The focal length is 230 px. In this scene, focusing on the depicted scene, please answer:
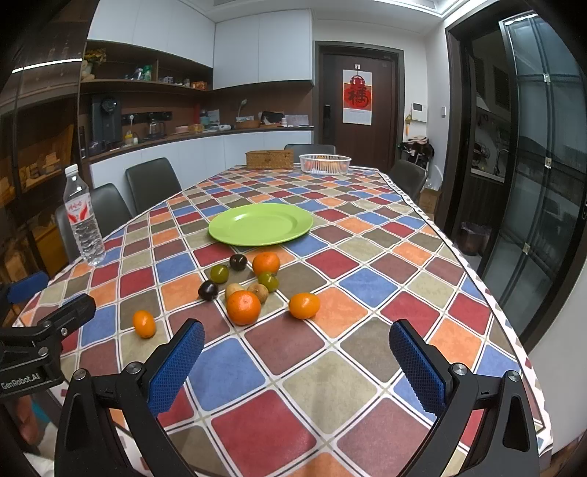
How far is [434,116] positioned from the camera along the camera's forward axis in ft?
5.422

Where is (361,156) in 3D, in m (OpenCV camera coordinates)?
(0.746, -1.113, 2.361)

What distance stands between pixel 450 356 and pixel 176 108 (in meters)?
2.535

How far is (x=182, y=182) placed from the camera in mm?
1452

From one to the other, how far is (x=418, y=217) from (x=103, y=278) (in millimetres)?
753

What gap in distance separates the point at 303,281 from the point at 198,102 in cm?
266.0

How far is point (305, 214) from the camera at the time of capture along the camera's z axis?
49.2 centimetres

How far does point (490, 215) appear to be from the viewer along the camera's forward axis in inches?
65.89

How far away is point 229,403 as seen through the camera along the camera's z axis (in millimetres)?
162

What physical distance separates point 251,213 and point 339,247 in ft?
0.778

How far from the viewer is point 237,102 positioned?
2029mm

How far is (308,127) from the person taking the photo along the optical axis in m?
1.975

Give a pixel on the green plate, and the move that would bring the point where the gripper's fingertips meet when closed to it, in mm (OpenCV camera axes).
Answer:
(261, 224), offset (-79, -98, 355)

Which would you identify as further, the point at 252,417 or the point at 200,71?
the point at 200,71

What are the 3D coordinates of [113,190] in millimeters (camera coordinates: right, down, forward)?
(-847, -287, 764)

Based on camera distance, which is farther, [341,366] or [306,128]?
[306,128]

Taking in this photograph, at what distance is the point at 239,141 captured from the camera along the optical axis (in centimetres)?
201.8
